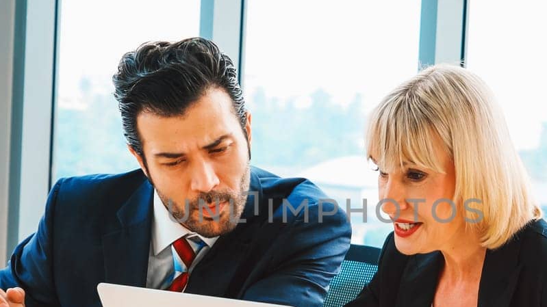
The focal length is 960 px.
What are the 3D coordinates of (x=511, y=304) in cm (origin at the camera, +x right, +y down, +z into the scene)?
(40, 26, 161)

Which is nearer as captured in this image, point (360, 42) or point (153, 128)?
point (153, 128)

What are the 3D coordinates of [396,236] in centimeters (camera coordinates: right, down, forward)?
(22, 15, 173)

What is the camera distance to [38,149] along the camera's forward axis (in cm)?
343

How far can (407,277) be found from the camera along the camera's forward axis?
1.82 m

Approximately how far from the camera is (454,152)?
67.4 inches

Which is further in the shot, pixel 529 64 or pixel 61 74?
pixel 61 74

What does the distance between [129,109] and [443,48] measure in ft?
3.54

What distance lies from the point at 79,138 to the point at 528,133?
5.38ft

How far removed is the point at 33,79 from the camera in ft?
11.2

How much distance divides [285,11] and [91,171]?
0.94 m

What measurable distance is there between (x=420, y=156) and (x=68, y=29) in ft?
6.90

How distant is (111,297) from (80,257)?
26.8 inches

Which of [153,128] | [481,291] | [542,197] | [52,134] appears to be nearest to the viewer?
[481,291]

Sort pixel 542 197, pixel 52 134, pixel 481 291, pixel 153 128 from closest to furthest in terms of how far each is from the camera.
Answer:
pixel 481 291 → pixel 153 128 → pixel 542 197 → pixel 52 134

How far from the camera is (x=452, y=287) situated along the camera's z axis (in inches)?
70.4

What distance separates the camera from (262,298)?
1793mm

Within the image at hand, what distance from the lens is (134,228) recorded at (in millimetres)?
1983

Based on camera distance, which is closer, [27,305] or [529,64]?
[27,305]

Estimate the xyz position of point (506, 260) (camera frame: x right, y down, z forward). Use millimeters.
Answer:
(402, 185, 1634)

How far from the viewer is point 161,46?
203 centimetres

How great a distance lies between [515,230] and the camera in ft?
5.50

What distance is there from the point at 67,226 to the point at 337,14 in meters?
1.29
